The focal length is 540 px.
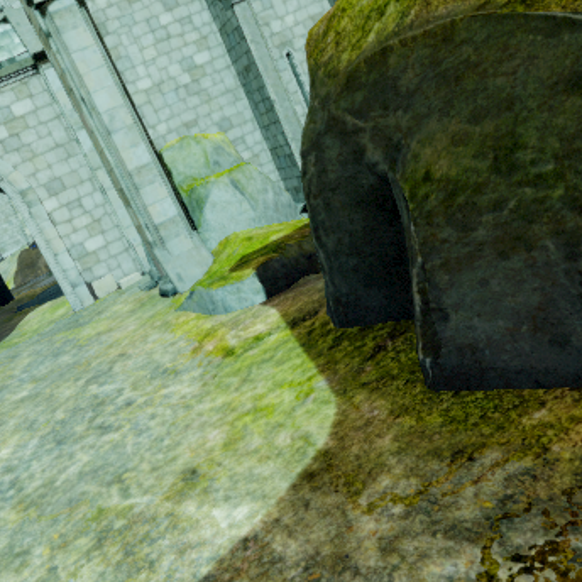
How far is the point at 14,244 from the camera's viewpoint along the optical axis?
44.6 meters

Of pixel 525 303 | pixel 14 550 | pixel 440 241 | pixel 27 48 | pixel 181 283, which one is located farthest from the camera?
pixel 27 48

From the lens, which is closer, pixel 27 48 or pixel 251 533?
pixel 251 533

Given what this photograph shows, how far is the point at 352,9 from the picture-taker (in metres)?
5.20

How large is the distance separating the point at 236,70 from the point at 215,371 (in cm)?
1212

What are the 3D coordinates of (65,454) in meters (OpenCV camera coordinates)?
(-2.37, 1.70, 5.44)

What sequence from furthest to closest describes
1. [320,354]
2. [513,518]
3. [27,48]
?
[27,48] > [320,354] > [513,518]

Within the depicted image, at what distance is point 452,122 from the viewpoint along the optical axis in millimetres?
3926

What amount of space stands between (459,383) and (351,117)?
7.71ft

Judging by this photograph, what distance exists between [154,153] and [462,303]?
7.51 metres

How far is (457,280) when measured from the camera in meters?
3.71

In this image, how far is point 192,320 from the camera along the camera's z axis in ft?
26.4

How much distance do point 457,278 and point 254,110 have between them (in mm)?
13349

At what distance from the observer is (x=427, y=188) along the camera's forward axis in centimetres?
388

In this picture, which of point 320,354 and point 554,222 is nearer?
point 554,222

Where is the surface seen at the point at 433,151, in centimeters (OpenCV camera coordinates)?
(100, -101, 401)

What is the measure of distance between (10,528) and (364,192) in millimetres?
4307

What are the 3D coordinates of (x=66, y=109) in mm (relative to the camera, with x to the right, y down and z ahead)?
(-5408, -4370, 12318)

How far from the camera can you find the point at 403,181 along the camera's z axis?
4191mm

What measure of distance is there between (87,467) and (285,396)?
2027 mm

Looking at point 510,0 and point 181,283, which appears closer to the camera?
point 510,0

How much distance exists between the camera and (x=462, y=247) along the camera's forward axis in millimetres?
3651

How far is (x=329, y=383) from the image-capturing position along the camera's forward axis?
184 inches
